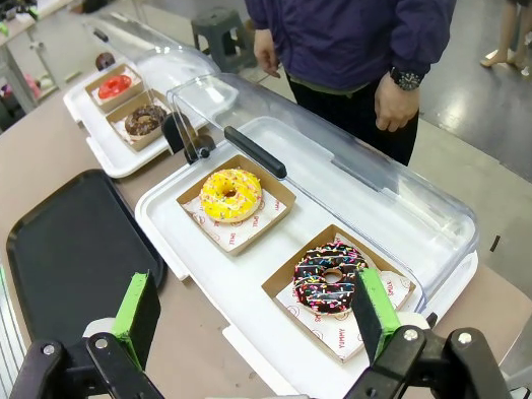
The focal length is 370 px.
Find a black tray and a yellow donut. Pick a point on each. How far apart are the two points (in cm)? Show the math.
Black tray: at (78, 247), depth ~ 56.1 cm
Yellow donut: at (231, 193), depth ~ 56.3 cm
Gap across the image ~ 29.2 cm
Depth gap = 56.3 - 56.1 = 0.2 cm
Straight-line distance = sqrt(gap across the image**2 + depth gap**2) = sqrt(29.2**2 + 0.2**2) = 29.2 cm
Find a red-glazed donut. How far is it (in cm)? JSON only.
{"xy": [114, 84], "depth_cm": 86.5}
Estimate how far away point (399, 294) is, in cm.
41.4
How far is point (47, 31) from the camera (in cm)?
330.5
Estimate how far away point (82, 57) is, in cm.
279.8
